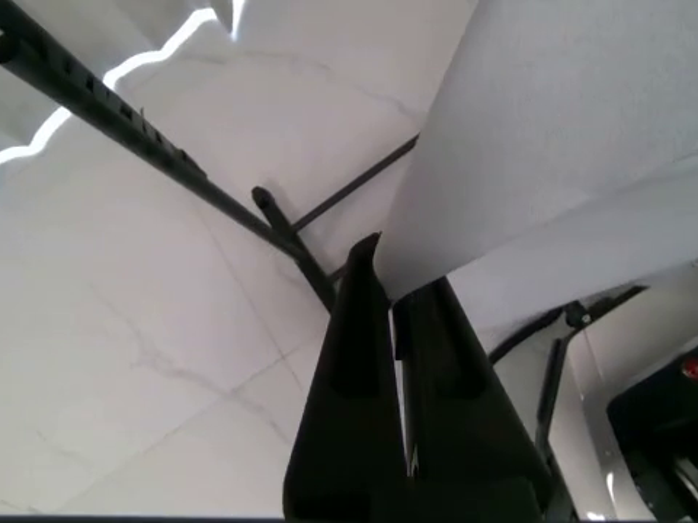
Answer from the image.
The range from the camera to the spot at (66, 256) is 113 cm.
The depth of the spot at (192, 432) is 99 cm.
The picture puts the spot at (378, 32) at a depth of 112 cm.
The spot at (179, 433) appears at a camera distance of 99 cm.
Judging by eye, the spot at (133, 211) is 113 cm from the camera.
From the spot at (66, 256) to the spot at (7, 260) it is 16 cm.
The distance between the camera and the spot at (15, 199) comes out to 119 cm.
